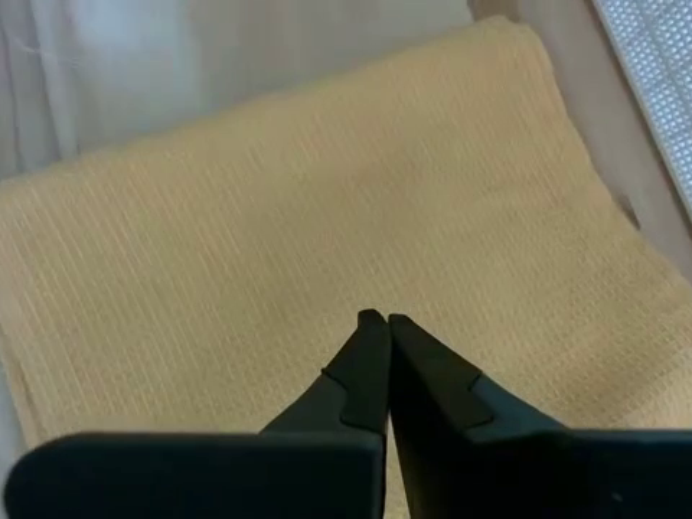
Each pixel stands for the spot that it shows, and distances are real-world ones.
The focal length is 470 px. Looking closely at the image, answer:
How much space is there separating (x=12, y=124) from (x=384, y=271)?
155 millimetres

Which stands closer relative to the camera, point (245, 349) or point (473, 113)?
point (245, 349)

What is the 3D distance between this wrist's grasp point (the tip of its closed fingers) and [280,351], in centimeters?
7.4

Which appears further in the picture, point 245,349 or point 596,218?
point 596,218

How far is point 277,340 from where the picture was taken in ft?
0.567

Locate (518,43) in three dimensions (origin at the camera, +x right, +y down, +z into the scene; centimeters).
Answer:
(8.3, -10.4, 22.4)

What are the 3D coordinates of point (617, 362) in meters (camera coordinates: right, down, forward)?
(0.108, 0.041, 0.183)

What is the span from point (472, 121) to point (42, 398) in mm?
204

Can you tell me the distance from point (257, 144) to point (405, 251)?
2.91 inches

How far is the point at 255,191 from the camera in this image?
18.7cm

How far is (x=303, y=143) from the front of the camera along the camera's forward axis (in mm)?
195

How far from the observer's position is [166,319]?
0.175 m

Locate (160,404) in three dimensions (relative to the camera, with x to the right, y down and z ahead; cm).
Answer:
(-6.6, 5.2, 16.8)

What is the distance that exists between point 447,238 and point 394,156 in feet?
0.139

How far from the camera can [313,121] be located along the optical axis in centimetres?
19.8

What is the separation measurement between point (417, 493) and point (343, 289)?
0.105 metres

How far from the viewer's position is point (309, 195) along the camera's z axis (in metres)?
0.190

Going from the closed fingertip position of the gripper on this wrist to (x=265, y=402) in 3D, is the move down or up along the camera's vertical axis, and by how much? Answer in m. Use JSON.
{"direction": "down", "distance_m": 0.033}

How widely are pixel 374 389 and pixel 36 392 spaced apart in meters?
0.149

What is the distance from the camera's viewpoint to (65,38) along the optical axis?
192mm

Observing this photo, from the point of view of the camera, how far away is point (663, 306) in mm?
190

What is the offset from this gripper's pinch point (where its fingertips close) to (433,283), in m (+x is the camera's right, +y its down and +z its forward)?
(0.022, -0.009, 0.077)

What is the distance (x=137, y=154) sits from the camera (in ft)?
0.597

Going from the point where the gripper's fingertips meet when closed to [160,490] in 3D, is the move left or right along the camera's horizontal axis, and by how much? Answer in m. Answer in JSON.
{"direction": "left", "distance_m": 0.026}
